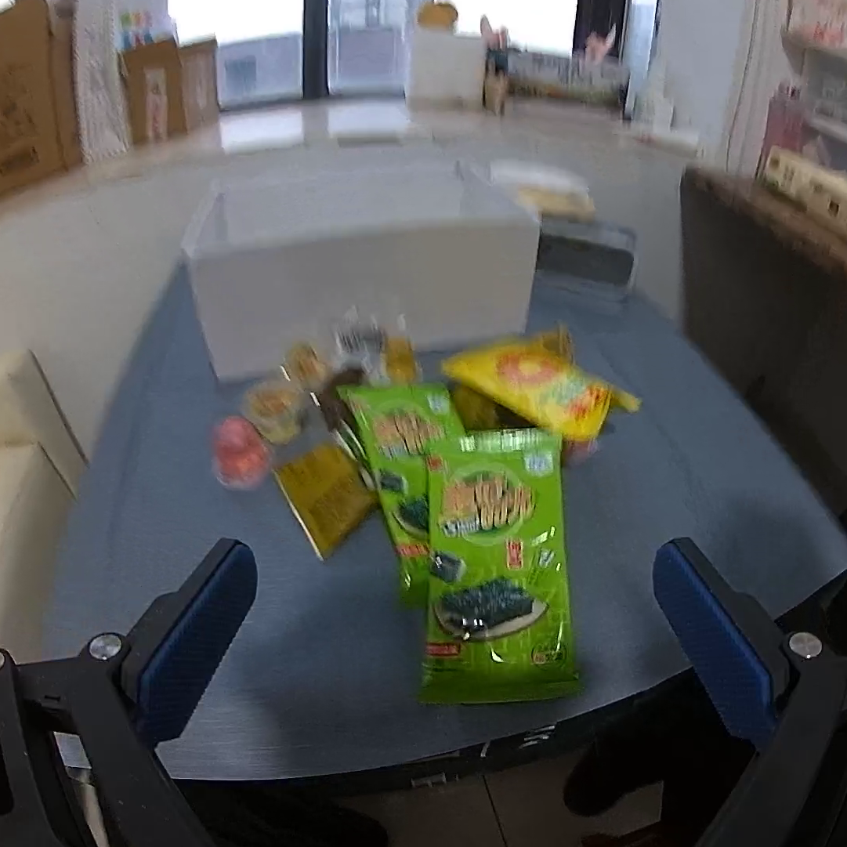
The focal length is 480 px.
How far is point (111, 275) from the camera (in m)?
0.60
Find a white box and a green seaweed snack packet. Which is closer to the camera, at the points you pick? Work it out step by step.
White box: at (430, 243), depth ≈ 35.8 cm
Green seaweed snack packet: at (500, 614), depth ≈ 21.8 cm
Comparison: 21.8 < 35.8
Answer: green seaweed snack packet
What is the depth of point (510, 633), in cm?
21.4
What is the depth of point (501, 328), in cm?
43.7
